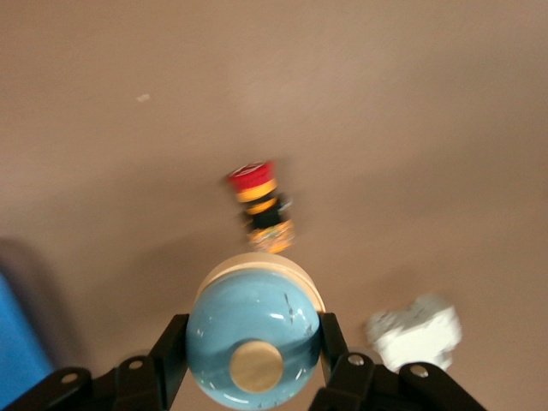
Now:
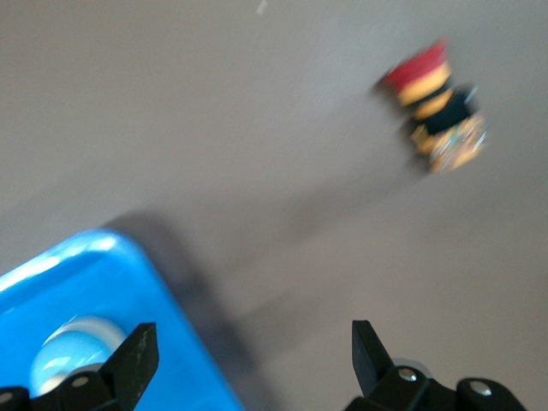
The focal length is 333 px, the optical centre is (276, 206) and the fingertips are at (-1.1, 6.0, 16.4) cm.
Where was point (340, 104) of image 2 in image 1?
[193, 188]
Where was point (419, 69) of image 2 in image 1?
[252, 181]
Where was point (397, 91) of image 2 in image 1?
[235, 191]
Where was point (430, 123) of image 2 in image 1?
[255, 219]
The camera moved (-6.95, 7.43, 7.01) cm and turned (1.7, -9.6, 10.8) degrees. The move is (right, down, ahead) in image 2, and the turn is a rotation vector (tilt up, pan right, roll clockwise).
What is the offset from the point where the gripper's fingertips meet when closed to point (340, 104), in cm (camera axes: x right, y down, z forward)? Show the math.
Match in image 1: (193, 188)
Lens distortion: small
Without the rotation = (193, 188) rotated by (-1.7, 9.6, -10.8) degrees = (249, 208)
Parallax in y = 208 - 104 = 104 px
Pixels from centre = 208 - 206 = 2 px
Depth = (focal length * move down - pixels from centre * move ahead) / parallax = (333 * 7.43 - 2 * 7.01) / 104 = (2474.19 - 14.02) / 104 = 2460.17 / 104 = 23.7 cm
Right of the camera = (x - centre x) * depth / focal length = (340 - 276) * 23.7 / 333 = 4.6 cm
Down from the camera = (y - centre y) * depth / focal length = (104 - 206) * 23.7 / 333 = -7.3 cm
From the fingertips = (right, down, depth) - fingertips = (4.6, -7.3, 23.7) - (-1.1, 6.0, 16.4) = (5.7, -13.3, 7.3) cm
If I closed now, would that point be between the fingertips? no
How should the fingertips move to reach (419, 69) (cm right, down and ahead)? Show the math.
Match in image 1: (252, 181)
Lens distortion: small
Without the rotation = (252, 181) rotated by (-1.7, 9.6, -10.8) degrees = (304, 191)
Parallax in y = 191 - 69 = 122 px
Pixels from centre = 191 - 206 = -15 px
Depth = (focal length * move down - pixels from centre * move ahead) / parallax = (333 * 7.43 - (-15) * 7.01) / 122 = (2474.19 - (-105.15)) / 122 = 2579.34 / 122 = 21.1 cm
Right of the camera: about 9.2 cm
Down from the camera: about -8.8 cm
From the fingertips = (right, down, depth) - fingertips = (9.2, -8.8, 21.1) - (-1.1, 6.0, 16.4) = (10.3, -14.8, 4.7) cm
If I closed now, would that point be between the fingertips? no
